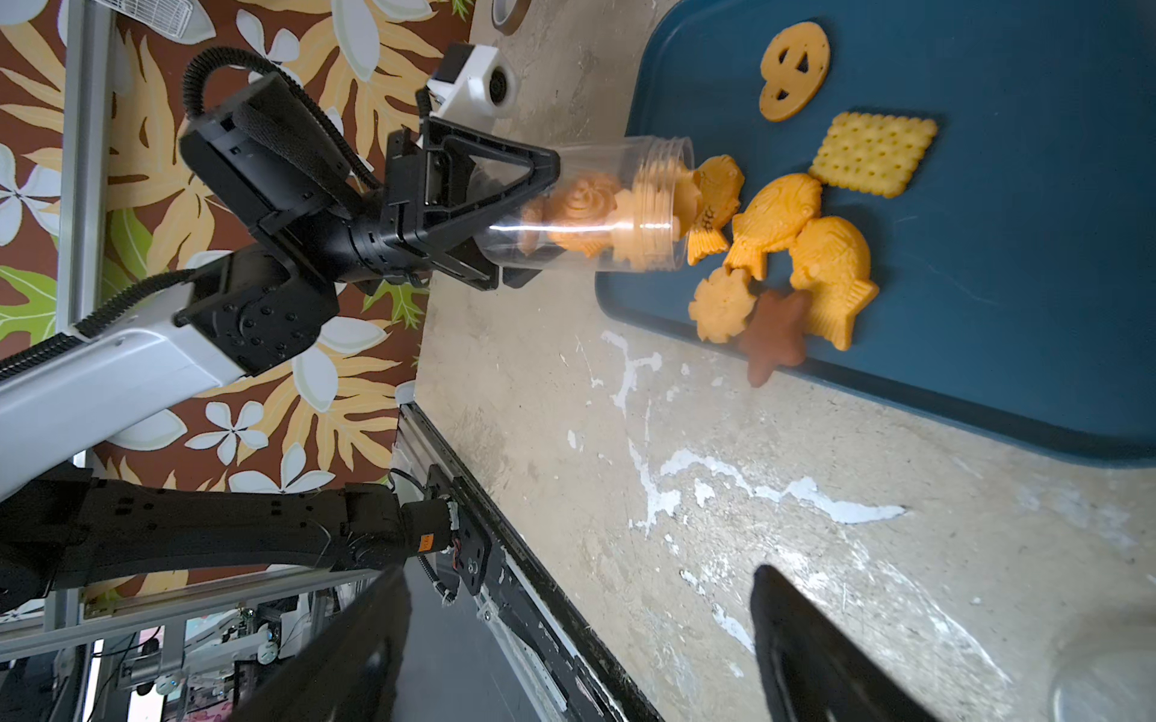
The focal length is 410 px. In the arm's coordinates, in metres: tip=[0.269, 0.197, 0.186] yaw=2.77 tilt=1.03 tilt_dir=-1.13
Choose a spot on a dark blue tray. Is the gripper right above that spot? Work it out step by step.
Dark blue tray: at (1005, 332)
Going straight down, the gripper lands at: (847, 509)
Error right in the picture ≈ 0.065 m
Error up in the picture ≈ 0.074 m
Picture right, in the arm's axes = (cos(yaw), sin(yaw)) = (cos(2.77), sin(2.77)) = (-0.932, 0.363)
Picture up, in the arm's axes = (-sin(yaw), cos(yaw)) = (-0.363, -0.932)
Move = error right * picture right + error up * picture up = 0.065 * (-0.932, 0.363) + 0.074 * (-0.363, -0.932) = (-0.087, -0.045) m
Target = tip + move = (0.269, 0.197) + (-0.087, -0.045) = (0.182, 0.152) m
Length of the move = sqrt((-0.087)^2 + (-0.045)^2) = 0.098 m
Lined up (within 0.02 m)? 0.098 >= 0.02, so no
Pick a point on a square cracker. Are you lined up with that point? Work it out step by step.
Square cracker: at (873, 148)
Going straight down, the gripper lands at: (847, 509)
Error right in the picture ≈ 0.032 m
Error up in the picture ≈ 0.163 m
Picture right, in the arm's axes = (cos(yaw), sin(yaw)) = (cos(2.77), sin(2.77)) = (-0.932, 0.363)
Picture up, in the arm's axes = (-sin(yaw), cos(yaw)) = (-0.363, -0.932)
Move = error right * picture right + error up * picture up = 0.032 * (-0.932, 0.363) + 0.163 * (-0.363, -0.932) = (-0.089, -0.140) m
Target = tip + move = (0.269, 0.197) + (-0.089, -0.140) = (0.180, 0.057) m
Length of the move = sqrt((-0.089)^2 + (-0.140)^2) = 0.166 m
Lined up (within 0.02 m)? 0.166 >= 0.02, so no
